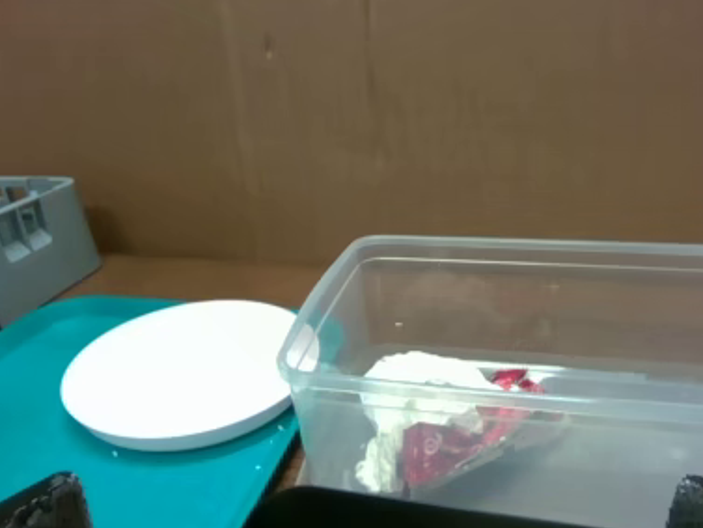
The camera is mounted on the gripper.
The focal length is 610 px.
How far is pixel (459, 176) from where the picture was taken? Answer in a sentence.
From the look of it, pixel (459, 176) is 594 mm from the camera.

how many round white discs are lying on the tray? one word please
one

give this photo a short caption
clear tub beside a teal tray

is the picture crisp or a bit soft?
a bit soft and grainy

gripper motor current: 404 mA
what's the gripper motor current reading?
404 mA

